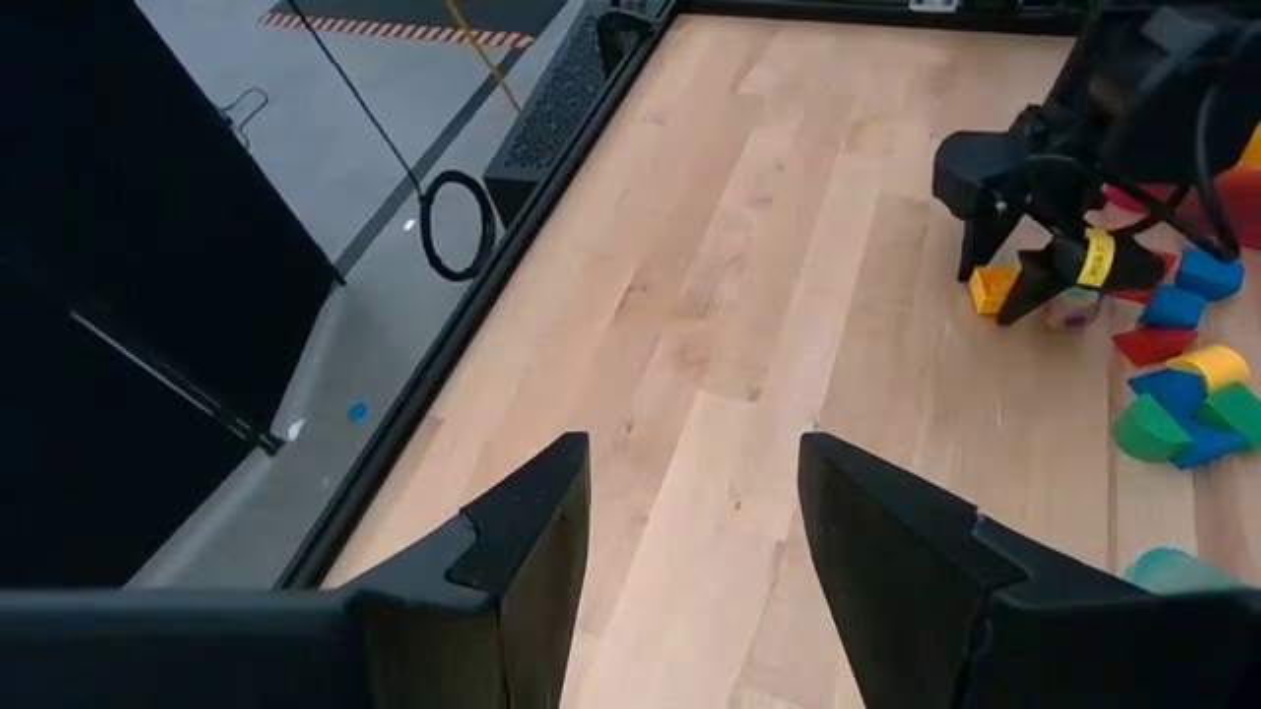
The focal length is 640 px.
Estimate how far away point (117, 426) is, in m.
1.26
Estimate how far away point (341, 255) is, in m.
1.96
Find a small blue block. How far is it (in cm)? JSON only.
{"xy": [1175, 306], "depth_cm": 45.9}
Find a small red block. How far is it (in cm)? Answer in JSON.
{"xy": [1149, 345], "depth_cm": 45.9}
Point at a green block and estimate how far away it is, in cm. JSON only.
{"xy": [1149, 434], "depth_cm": 41.0}
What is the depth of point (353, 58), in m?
2.64
